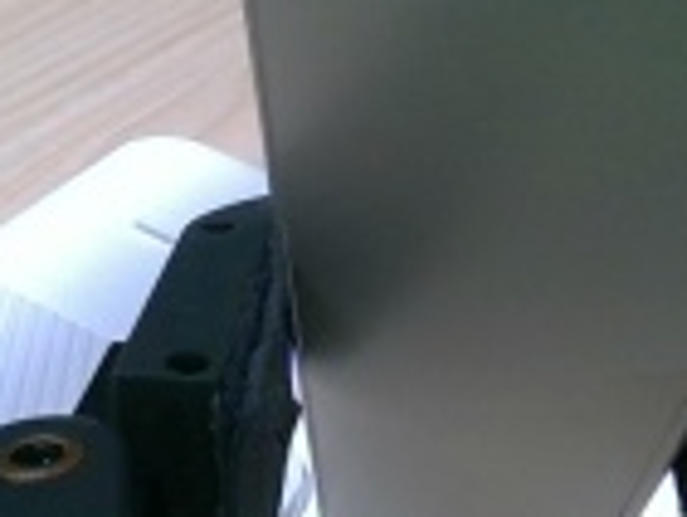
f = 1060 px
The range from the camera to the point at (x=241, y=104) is 12.7 inches.
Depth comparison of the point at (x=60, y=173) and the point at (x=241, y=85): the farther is the point at (x=241, y=85).
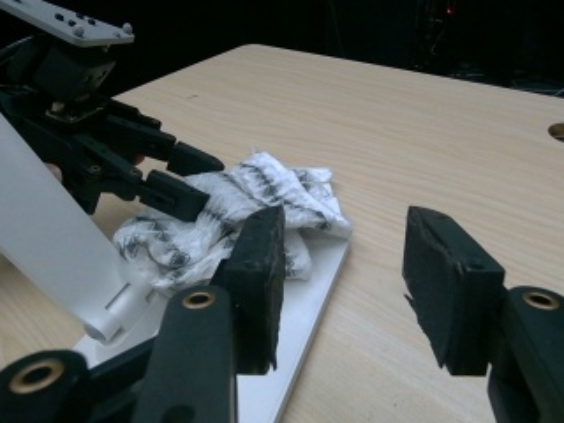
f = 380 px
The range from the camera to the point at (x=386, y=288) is 9.7 inches.
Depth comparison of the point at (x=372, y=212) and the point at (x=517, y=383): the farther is the point at (x=372, y=212).
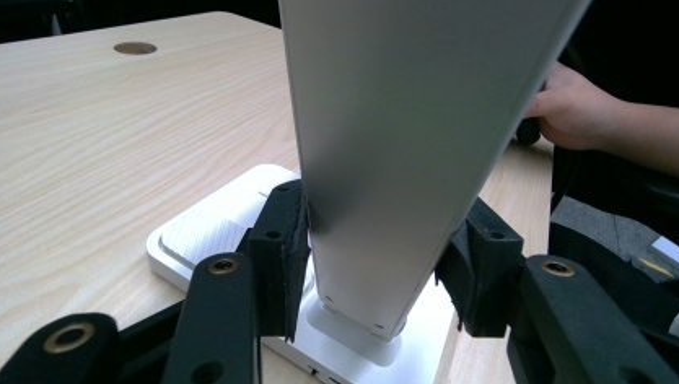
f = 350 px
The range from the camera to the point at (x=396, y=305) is 4.6 inches.
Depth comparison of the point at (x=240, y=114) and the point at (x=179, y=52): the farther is the point at (x=179, y=52).
